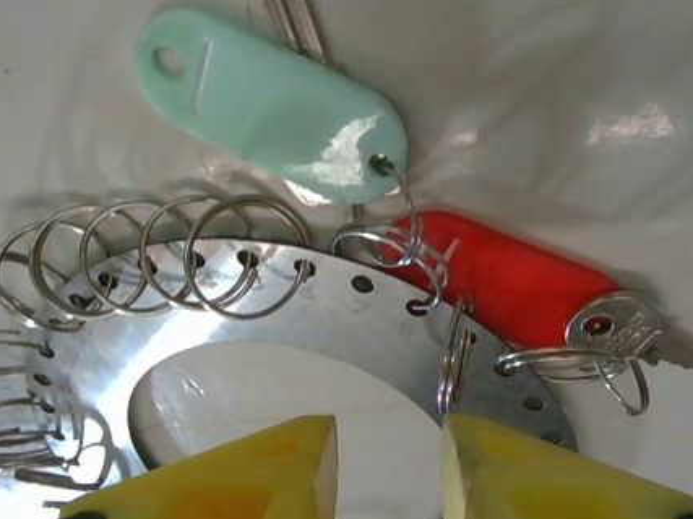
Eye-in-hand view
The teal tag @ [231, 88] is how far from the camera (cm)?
Estimated at 11 cm.

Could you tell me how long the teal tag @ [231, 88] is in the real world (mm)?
Best guess, 49 mm.

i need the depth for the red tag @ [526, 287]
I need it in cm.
The camera is 12 cm from the red tag @ [526, 287].

